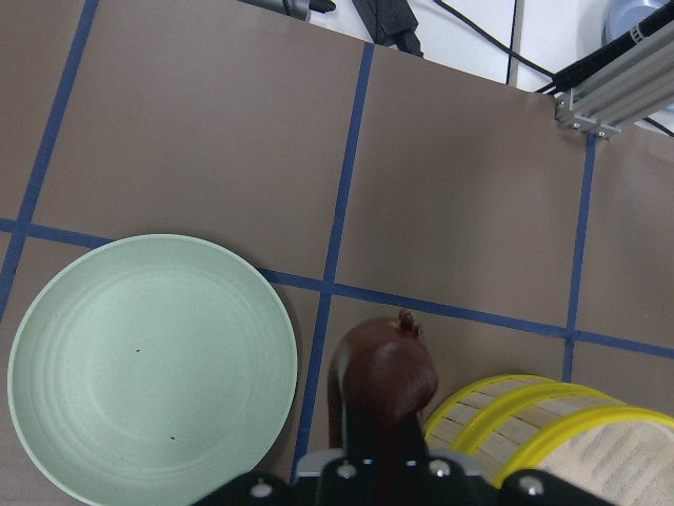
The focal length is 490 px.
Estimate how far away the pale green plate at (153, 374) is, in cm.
34.0
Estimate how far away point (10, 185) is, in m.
0.371
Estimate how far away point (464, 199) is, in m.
0.465
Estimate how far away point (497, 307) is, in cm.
45.7
